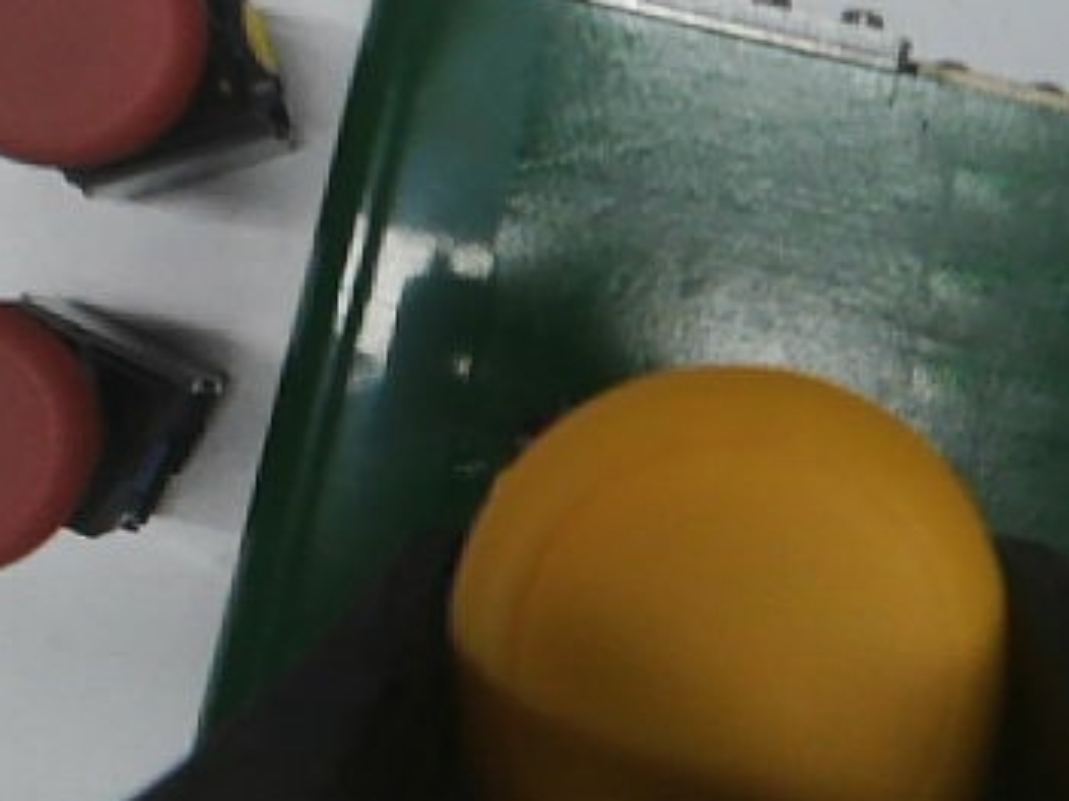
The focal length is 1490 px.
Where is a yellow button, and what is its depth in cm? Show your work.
Position in the image: (729, 589)
Opposite edges: (461, 666), (1000, 666)
Size in pixels = 1000 - 461 = 539 px
True size ≈ 3.9 cm
Depth = focal length × true size / size in pixels = 1490 × 3.9 / 539 = 10.8 cm
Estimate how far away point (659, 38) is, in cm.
22.1
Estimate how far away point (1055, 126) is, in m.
0.227
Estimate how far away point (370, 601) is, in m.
0.108
